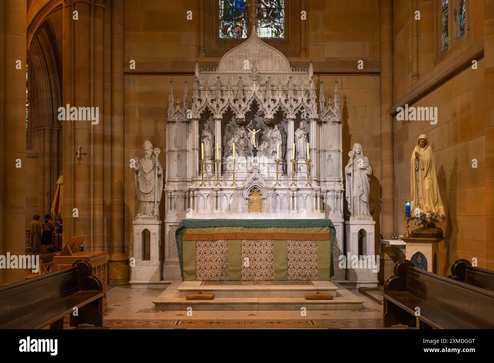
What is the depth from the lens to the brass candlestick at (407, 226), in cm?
863.3
